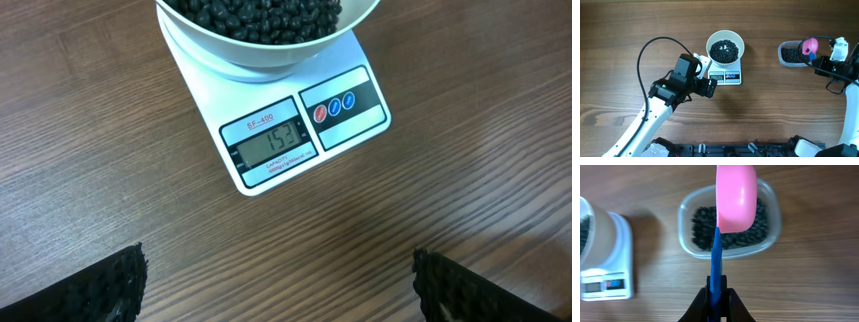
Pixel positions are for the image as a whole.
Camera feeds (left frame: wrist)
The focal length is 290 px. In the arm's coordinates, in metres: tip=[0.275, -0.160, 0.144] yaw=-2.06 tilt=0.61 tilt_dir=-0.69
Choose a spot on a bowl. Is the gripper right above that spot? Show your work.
Bowl: pixel (223, 54)
Where the gripper would land: (259, 225)
Offset right in the picture ≈ -0.030 m
Offset up in the picture ≈ 0.111 m
Picture right, in the arm's axes = (cos(yaw), sin(yaw)) = (cos(-2.06), sin(-2.06)) = (-0.470, -0.883)
Picture up, in the arm's axes = (-sin(yaw), cos(yaw)) = (0.883, -0.470)
Move = offset right × picture right + offset up × picture up = -0.030 × (-0.470, -0.883) + 0.111 × (0.883, -0.470) = (0.112, -0.026) m
New position = tip + move = (0.275, -0.160) + (0.112, -0.026) = (0.387, -0.186) m
Length of the move = √(0.112² + (-0.026)²) = 0.115 m
Lined up (within 0.02 m)? 0.115 ≥ 0.02, so no
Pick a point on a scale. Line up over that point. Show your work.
Scale: pixel (358, 125)
Where the gripper would land: (259, 225)
Offset right in the picture ≈ 0.084 m
Offset up in the picture ≈ 0.089 m
Picture right, in the arm's axes = (cos(yaw), sin(yaw)) = (cos(-2.06), sin(-2.06)) = (-0.470, -0.883)
Picture up, in the arm's axes = (-sin(yaw), cos(yaw)) = (0.883, -0.470)
Move = offset right × picture right + offset up × picture up = 0.084 × (-0.470, -0.883) + 0.089 × (0.883, -0.470) = (0.039, -0.116) m
New position = tip + move = (0.275, -0.160) + (0.039, -0.116) = (0.314, -0.276) m
Length of the move = √(0.039² + (-0.116)²) = 0.122 m
Lined up to begin with (within 0.02 m)? 0.122 ≥ 0.02, so no
